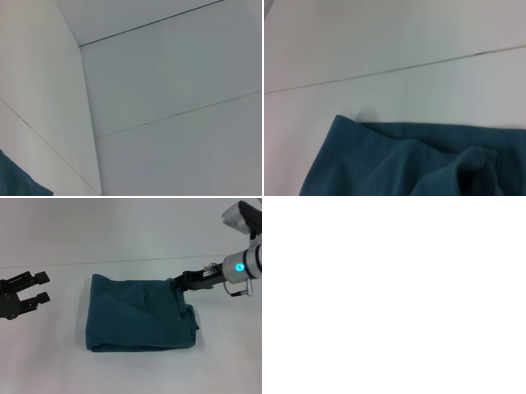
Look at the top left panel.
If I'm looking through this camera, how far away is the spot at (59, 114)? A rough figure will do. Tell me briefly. About 76 centimetres.
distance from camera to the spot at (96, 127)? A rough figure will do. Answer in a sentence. It's 108 centimetres away.
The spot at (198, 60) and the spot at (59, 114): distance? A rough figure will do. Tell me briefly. About 53 centimetres apart.
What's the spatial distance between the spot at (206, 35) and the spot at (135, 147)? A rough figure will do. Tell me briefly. Around 44 centimetres, point to point.
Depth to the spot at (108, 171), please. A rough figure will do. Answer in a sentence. It's roughly 100 centimetres from the lens.
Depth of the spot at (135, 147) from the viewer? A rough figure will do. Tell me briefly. 102 centimetres, roughly.
